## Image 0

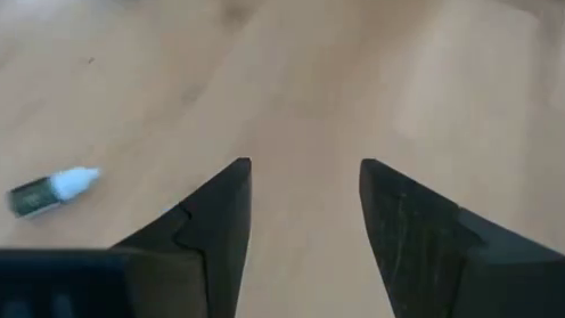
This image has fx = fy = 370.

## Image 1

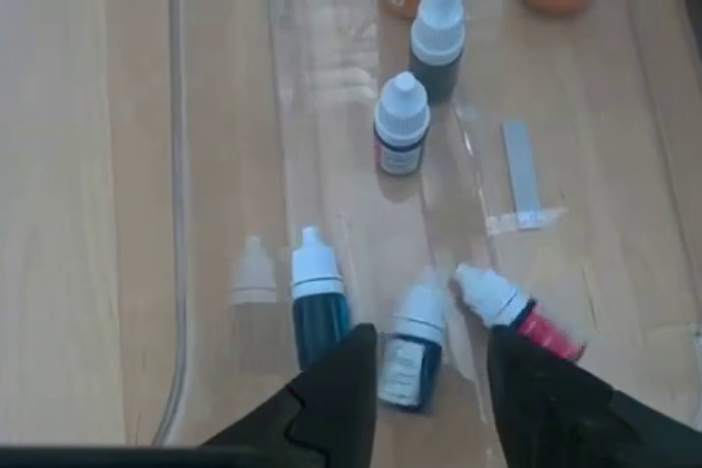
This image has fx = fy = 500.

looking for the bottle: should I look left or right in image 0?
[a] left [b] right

a

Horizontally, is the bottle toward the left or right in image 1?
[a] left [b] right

b

